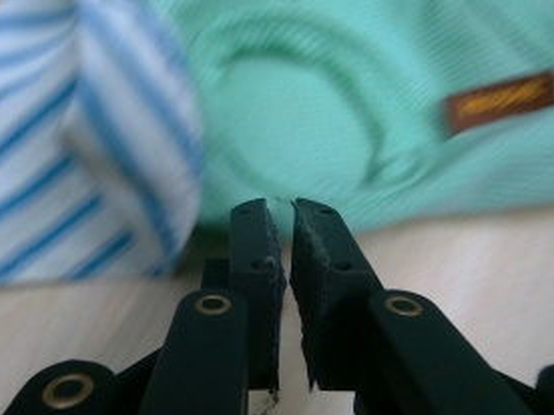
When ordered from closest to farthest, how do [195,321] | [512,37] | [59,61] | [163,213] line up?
[195,321]
[163,213]
[59,61]
[512,37]

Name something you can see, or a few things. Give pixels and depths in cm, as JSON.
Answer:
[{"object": "small mint-green ribbed knit garment", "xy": [440, 59], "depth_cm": 15.3}]

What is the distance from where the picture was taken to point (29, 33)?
0.129 m

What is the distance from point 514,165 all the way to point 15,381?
0.143m

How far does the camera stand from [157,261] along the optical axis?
0.350ft

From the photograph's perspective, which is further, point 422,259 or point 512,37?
point 512,37

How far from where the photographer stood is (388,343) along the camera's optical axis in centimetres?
6.3

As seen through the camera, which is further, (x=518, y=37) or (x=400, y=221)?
(x=518, y=37)

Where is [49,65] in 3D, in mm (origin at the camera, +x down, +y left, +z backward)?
(-42, 68, -124)

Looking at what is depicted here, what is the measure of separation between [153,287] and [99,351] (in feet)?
0.070

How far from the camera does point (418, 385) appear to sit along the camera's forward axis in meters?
0.054

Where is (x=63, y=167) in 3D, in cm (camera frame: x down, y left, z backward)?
(-1.1, 5.7, -11.1)

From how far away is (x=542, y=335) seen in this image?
0.127 meters

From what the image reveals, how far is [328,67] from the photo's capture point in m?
0.143

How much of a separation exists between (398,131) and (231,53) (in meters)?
0.057

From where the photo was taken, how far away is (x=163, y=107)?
0.113 metres

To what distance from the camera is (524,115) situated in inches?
5.53

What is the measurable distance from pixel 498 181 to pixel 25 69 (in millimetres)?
140
